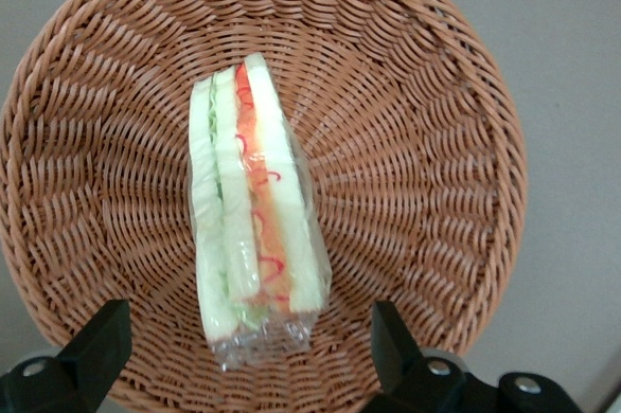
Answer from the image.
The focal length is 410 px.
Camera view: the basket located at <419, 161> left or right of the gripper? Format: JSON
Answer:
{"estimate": "right"}
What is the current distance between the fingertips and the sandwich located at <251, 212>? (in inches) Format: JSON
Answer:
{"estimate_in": 1.5}
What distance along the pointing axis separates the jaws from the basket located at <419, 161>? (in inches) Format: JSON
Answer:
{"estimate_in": 4.2}
